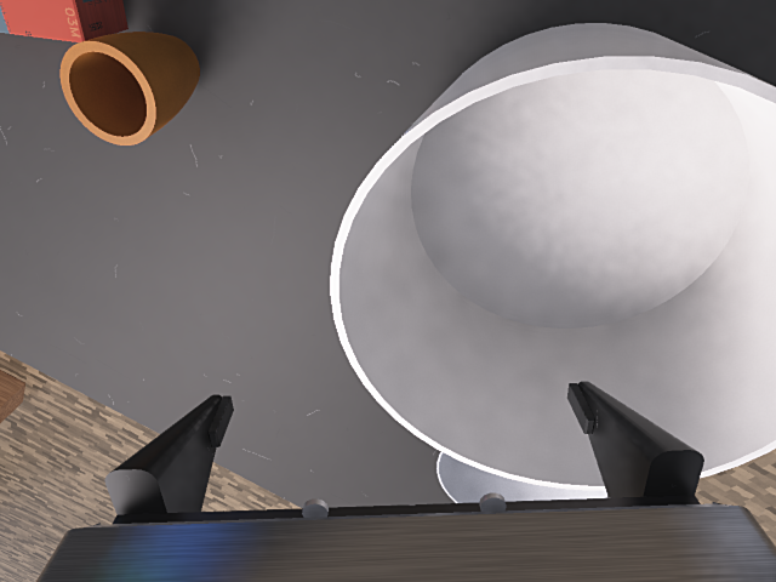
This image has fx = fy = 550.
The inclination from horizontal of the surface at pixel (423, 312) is 84°.
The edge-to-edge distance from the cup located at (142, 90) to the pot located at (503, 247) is 0.10 meters.
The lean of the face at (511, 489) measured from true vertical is 44°.
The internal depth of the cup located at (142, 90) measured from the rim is 0.05 meters.
